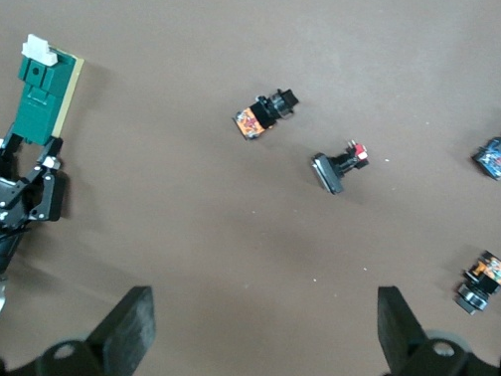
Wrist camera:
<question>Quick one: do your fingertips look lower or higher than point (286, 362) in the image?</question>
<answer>higher</answer>
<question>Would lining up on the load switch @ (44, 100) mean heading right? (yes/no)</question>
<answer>no</answer>
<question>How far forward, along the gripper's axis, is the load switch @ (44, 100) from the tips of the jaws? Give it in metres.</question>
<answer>0.326 m</answer>
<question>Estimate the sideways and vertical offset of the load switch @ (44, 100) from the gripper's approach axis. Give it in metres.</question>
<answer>left by 0.289 m / up by 0.100 m</answer>
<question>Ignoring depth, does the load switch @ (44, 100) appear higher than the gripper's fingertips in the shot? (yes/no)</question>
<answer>yes</answer>
